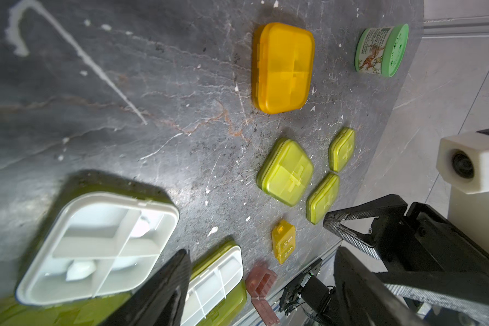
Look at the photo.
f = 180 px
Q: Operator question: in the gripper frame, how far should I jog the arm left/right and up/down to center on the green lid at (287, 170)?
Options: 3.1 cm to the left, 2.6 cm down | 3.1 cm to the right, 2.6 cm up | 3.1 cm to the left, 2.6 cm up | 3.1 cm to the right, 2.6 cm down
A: 3.1 cm to the right, 2.6 cm down
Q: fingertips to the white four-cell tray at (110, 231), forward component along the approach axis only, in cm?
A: 2.0 cm
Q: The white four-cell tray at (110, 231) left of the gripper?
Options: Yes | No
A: Yes
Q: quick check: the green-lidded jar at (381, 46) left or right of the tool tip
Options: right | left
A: right
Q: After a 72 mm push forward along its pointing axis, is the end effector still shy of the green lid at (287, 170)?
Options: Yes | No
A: Yes
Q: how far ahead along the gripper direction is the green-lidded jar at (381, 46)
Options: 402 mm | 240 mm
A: 240 mm
